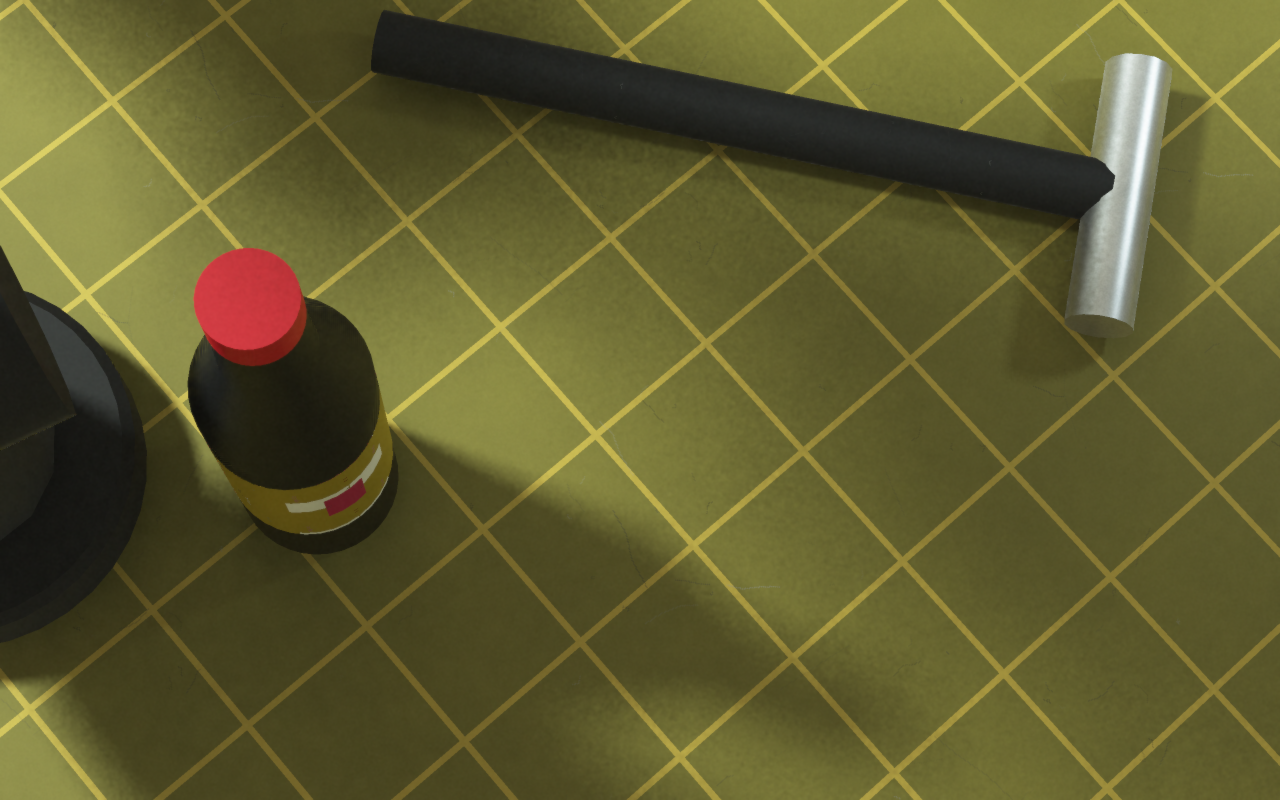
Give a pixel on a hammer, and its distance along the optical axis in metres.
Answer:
(844, 138), 0.877 metres

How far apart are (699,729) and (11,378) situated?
0.306 m

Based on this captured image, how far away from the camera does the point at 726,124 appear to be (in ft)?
2.881

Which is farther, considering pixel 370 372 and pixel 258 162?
pixel 258 162

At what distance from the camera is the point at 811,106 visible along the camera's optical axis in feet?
2.887

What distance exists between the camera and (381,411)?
0.756 meters

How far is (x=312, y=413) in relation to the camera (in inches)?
27.40

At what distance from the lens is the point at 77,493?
81.6cm

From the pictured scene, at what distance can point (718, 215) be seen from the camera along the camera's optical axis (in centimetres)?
89.2

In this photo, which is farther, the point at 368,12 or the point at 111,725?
the point at 368,12

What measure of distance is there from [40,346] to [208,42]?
0.242 metres

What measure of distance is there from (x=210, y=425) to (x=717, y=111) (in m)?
0.264

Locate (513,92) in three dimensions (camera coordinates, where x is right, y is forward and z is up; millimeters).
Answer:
(-49, 882, 120)

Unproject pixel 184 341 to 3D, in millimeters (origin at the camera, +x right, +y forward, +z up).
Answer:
(-175, 869, 23)

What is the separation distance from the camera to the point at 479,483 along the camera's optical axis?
2.823ft

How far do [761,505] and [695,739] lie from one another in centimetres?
9.3

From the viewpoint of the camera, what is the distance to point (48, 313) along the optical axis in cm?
83.3

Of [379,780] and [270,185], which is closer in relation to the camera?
[379,780]
